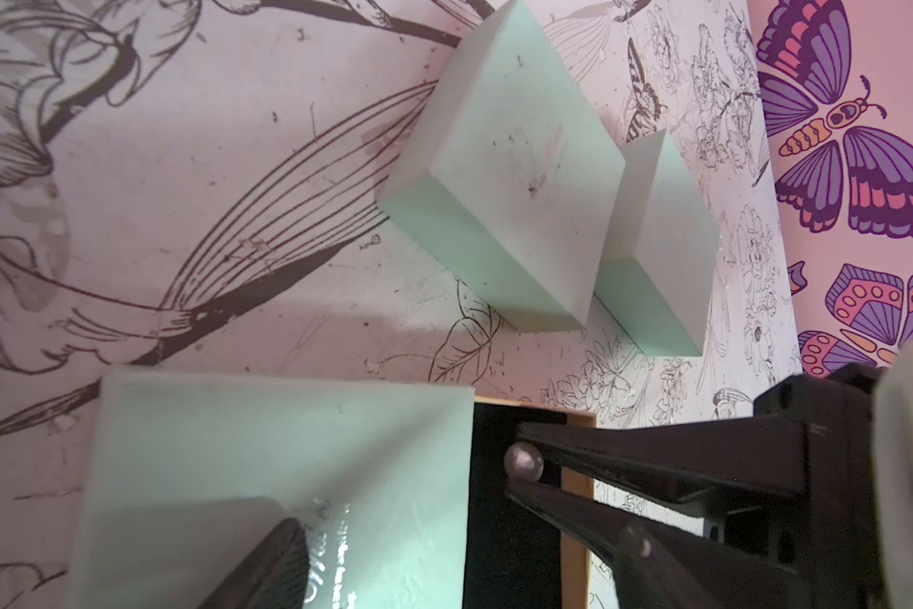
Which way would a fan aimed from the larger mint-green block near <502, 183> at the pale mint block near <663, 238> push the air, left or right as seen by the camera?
right
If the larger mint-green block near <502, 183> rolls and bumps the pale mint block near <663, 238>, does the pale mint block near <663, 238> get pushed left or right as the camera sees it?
right
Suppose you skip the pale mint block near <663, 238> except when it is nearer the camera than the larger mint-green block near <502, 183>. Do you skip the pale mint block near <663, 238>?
yes
